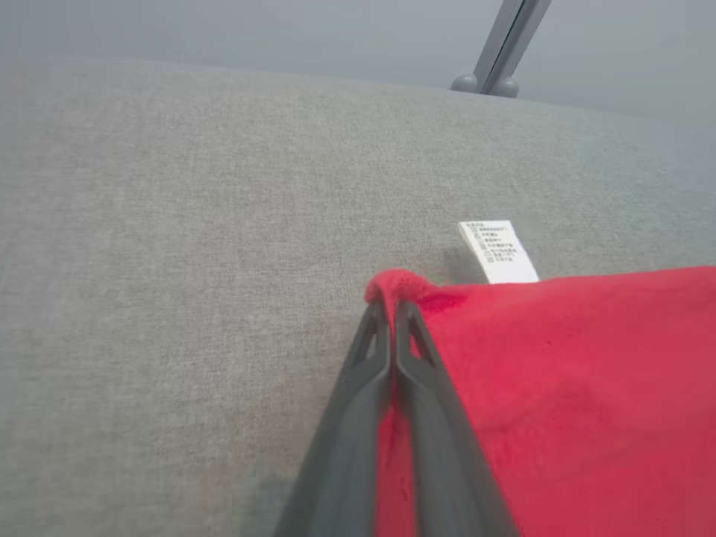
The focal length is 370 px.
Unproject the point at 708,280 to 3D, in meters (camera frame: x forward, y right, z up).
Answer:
(0.161, 0.176, -0.006)

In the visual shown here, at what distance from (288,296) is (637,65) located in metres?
0.713

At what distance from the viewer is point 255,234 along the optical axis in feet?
0.533

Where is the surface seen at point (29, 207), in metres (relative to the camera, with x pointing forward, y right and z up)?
(0.158, -0.131, 0.024)

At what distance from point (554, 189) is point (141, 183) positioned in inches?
8.56

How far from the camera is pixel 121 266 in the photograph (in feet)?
0.479

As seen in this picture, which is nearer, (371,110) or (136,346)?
(136,346)

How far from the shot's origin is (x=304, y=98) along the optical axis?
0.756 feet

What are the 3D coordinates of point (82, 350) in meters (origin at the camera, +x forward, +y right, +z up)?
(0.127, -0.090, -0.027)

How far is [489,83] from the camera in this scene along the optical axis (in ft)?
1.835

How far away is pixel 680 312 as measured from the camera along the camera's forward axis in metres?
0.157

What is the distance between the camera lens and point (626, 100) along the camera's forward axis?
0.597 m

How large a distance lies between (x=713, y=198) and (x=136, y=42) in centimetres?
60.8

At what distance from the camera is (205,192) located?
173 mm

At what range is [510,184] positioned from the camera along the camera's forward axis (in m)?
0.208

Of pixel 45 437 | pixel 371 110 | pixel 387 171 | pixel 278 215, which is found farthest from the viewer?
pixel 371 110

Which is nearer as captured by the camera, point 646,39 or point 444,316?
point 444,316

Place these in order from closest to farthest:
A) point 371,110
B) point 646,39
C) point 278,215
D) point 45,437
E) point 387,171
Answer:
point 45,437 → point 278,215 → point 387,171 → point 371,110 → point 646,39

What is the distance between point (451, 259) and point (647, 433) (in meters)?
0.103

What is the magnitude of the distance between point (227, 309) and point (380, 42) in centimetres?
47.7

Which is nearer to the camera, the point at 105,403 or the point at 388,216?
the point at 105,403

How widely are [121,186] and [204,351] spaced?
0.293 feet

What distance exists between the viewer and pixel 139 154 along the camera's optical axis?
182 mm
